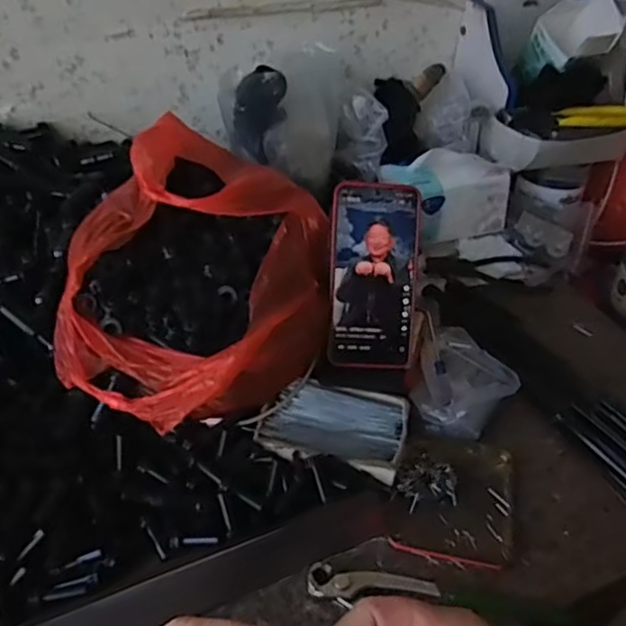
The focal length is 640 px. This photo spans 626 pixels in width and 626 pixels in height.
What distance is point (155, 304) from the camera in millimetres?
556

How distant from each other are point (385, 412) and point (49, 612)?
11.97 inches

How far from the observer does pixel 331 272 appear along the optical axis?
22.53 inches

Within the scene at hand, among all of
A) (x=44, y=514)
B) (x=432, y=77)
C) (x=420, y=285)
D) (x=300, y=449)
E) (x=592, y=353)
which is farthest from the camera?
(x=432, y=77)

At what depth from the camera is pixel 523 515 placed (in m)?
0.536

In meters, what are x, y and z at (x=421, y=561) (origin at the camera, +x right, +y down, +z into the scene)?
(0.087, 0.200, 0.499)

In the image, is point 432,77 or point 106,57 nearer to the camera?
point 106,57

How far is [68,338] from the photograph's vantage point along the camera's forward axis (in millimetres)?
535

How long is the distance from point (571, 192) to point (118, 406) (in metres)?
0.665

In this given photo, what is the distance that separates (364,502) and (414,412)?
108 millimetres

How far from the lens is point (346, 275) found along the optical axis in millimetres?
573

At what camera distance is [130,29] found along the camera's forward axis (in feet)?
2.423

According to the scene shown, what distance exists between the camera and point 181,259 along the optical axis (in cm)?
57.0

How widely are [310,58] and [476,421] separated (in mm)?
453

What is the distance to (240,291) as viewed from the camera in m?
0.553

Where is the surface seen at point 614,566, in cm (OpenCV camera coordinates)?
(24.5, 20.5, 49.3)

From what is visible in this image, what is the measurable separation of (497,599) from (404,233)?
1.028 feet

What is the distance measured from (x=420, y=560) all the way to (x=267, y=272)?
26.7 cm

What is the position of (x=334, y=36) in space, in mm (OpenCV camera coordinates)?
(30, -358, 841)

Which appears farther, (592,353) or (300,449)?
(592,353)

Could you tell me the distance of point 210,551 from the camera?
0.488m

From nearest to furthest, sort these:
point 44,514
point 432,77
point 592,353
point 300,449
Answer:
point 44,514, point 300,449, point 592,353, point 432,77

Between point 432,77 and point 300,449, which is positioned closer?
point 300,449
